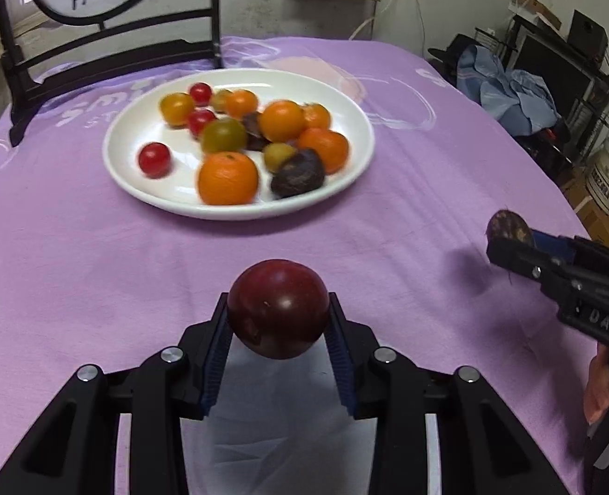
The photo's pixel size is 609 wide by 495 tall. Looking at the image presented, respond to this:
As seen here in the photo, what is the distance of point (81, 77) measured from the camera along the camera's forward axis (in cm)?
27.9

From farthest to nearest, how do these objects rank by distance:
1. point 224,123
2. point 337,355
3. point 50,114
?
1. point 50,114
2. point 224,123
3. point 337,355

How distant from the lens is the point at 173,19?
27.2cm

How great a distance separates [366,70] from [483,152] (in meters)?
0.229

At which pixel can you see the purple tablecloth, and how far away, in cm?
[72,260], 16.7 cm

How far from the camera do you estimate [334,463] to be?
127 millimetres

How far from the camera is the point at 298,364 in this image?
158 millimetres

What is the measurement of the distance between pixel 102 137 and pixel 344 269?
29.2 centimetres

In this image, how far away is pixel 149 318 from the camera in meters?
0.158

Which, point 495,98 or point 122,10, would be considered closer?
point 122,10

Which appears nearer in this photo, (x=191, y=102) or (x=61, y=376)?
(x=61, y=376)

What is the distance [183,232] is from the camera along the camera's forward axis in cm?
19.7

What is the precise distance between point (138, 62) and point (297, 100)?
0.256 metres

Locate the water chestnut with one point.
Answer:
[506, 227]

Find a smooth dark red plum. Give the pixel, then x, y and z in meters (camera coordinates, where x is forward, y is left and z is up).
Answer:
(278,309), at (0.093, 0.008, -0.021)

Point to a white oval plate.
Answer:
[133, 148]

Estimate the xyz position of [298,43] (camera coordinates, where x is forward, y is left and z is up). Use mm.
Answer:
(438, 2, 382)

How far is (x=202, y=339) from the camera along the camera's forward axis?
0.083 metres

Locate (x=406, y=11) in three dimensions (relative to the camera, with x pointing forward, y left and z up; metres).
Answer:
(0.845, -0.469, 0.980)

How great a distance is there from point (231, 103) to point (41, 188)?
224 mm

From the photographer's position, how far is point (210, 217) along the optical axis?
6.99 inches
